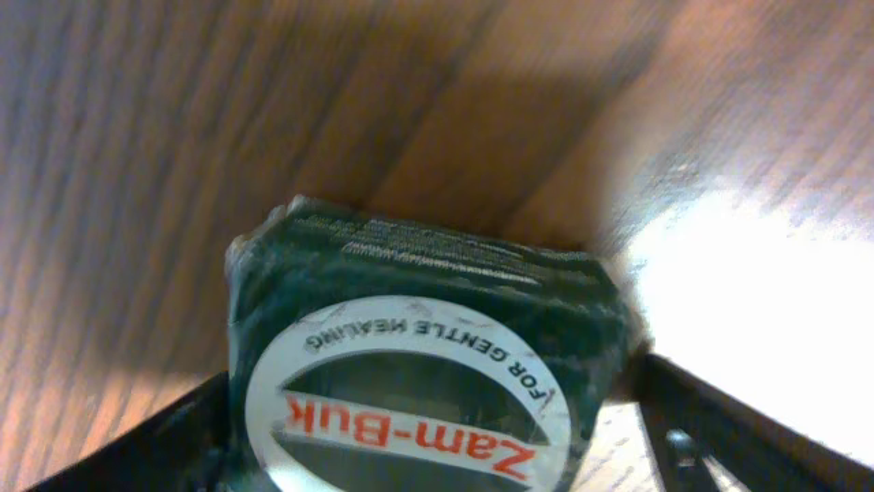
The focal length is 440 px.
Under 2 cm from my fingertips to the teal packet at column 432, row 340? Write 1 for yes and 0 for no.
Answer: 0
